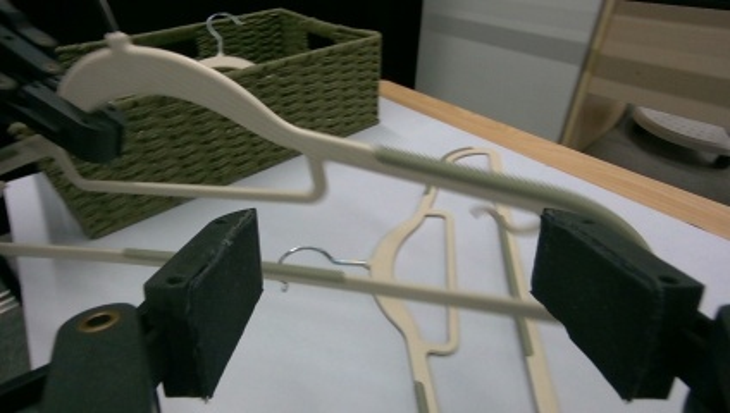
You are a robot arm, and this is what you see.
<question>What's the distance from my viewpoint to the green woven basket located at x=314, y=95?
A) 823 mm
B) 241 mm
C) 1522 mm
D) 445 mm</question>
<answer>D)</answer>
<question>Tell me how far into the scene the spot at x=422, y=336 sits, measured from the camera.
A) 268 mm
B) 467 mm</question>
<answer>A)</answer>
<question>Check whether the distance from the camera to the spot at x=217, y=269 exceeds 150 mm.
A) Yes
B) No</question>
<answer>B)</answer>
<question>which one closer to camera, the spot at x=178, y=154 or the spot at x=687, y=174?
A) the spot at x=687, y=174
B) the spot at x=178, y=154</question>
<answer>B)</answer>
<question>What's the distance to the spot at x=112, y=135 from the camera position?
A) 179 mm
B) 298 mm</question>
<answer>A)</answer>
<question>Which is nearer to us in this shot, the spot at x=104, y=300 or the spot at x=98, y=360?
A) the spot at x=98, y=360
B) the spot at x=104, y=300</question>
<answer>A)</answer>
